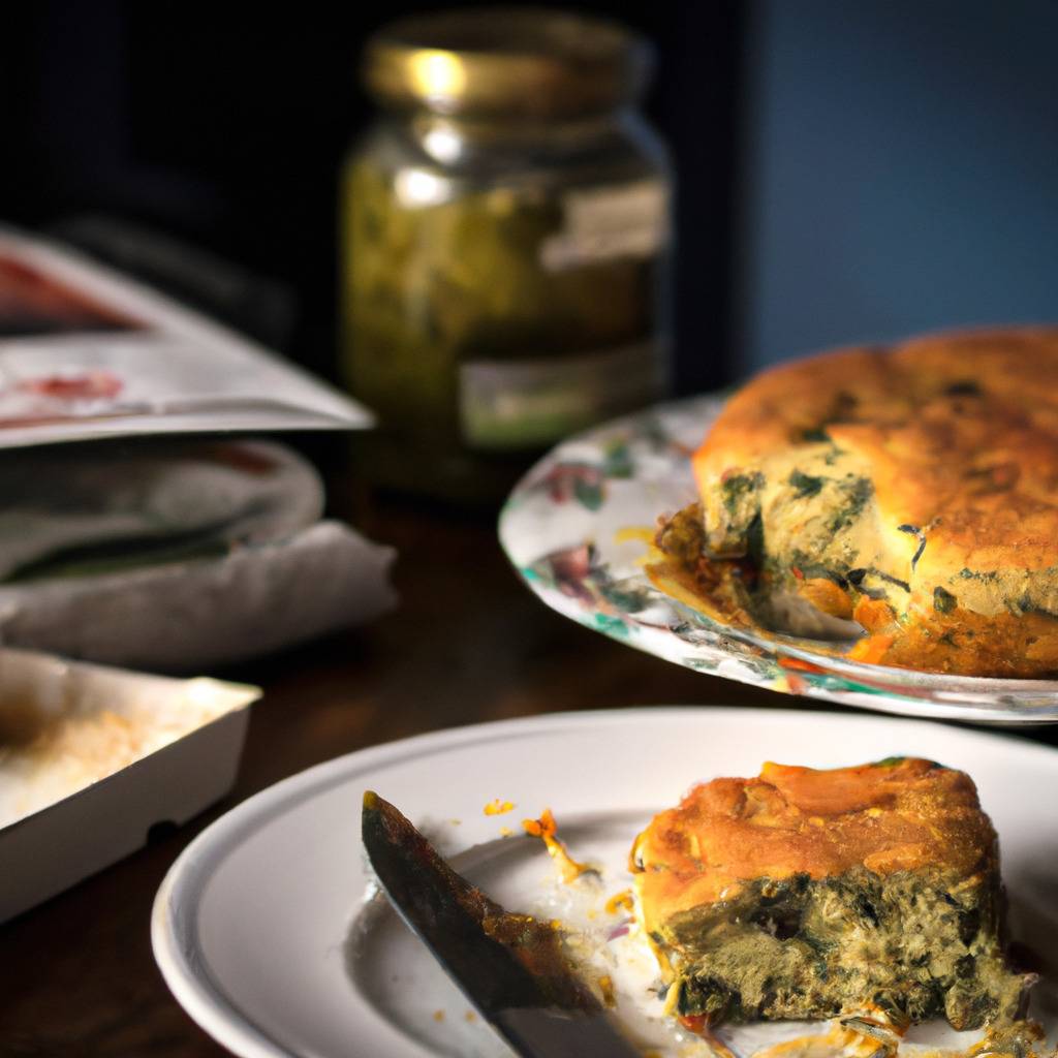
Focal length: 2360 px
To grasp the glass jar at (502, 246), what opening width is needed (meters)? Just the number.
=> 0.084
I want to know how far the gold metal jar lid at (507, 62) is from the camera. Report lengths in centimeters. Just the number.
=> 59.8
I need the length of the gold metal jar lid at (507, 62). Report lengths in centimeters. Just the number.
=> 7.4
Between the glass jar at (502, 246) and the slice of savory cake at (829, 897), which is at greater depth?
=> glass jar
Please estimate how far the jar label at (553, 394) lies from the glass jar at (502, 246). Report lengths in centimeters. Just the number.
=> 4.1
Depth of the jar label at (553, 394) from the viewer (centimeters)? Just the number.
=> 62.0
